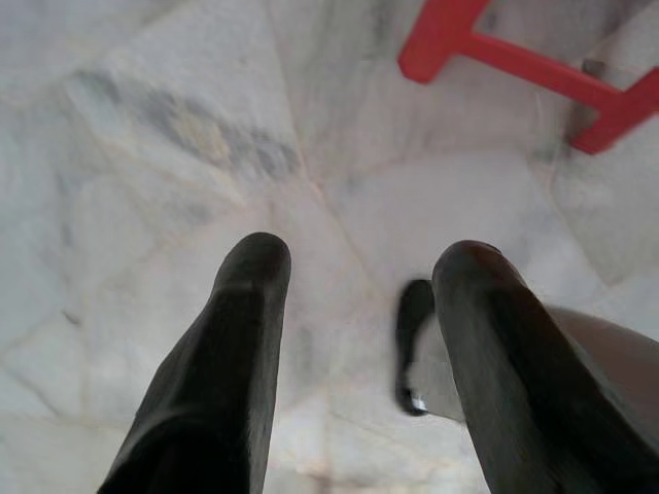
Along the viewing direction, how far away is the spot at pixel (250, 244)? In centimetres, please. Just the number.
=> 10.1
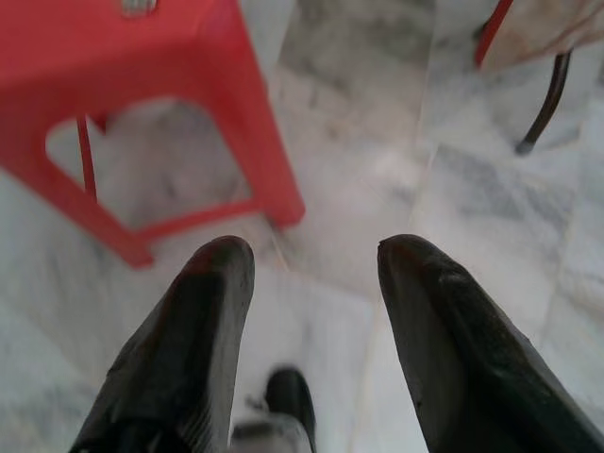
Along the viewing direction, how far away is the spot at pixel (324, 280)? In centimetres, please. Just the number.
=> 67.7
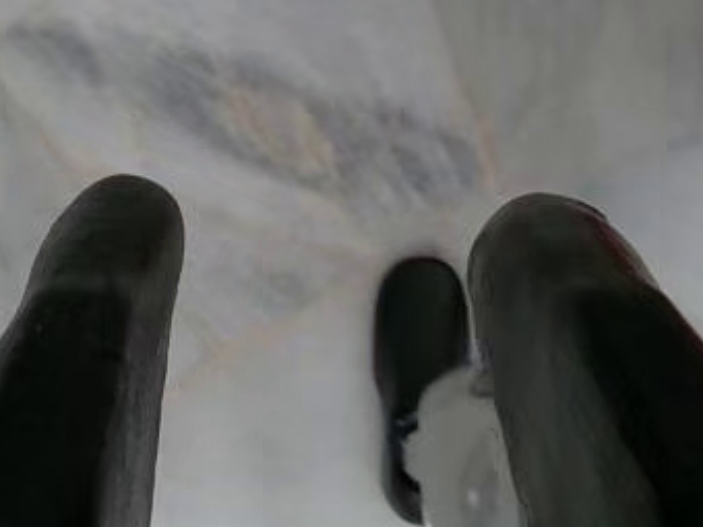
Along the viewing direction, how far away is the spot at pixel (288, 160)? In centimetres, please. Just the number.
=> 64.8
